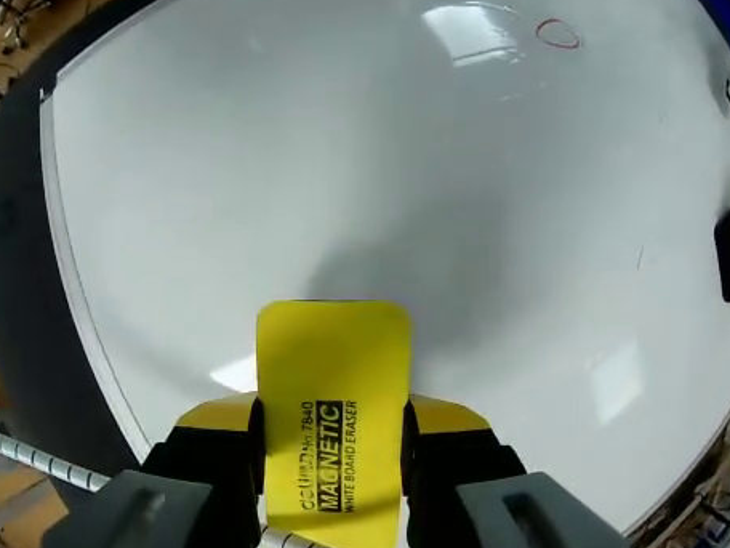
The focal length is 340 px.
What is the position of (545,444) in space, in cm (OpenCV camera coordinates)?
(11.1, 10.4, 16.6)

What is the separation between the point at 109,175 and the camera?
15.5cm

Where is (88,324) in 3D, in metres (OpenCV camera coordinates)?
(-0.167, 0.035, 0.154)

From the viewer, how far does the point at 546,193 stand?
16.5 cm

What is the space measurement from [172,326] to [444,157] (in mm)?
168

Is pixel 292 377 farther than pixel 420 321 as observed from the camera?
No

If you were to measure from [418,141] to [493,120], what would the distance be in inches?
1.87

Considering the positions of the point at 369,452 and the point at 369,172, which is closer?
the point at 369,452

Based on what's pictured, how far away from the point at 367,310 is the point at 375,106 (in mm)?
114

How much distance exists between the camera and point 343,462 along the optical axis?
0.091 meters

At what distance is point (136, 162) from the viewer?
156 millimetres

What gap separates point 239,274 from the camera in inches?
6.25

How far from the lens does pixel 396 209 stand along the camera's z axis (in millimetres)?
161

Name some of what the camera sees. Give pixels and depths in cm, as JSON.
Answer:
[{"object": "eraser", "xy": [333, 407], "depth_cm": 9.4}]

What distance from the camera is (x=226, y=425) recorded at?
0.078 meters

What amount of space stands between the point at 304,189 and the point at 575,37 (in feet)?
0.750

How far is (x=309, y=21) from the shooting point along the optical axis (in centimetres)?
15.9
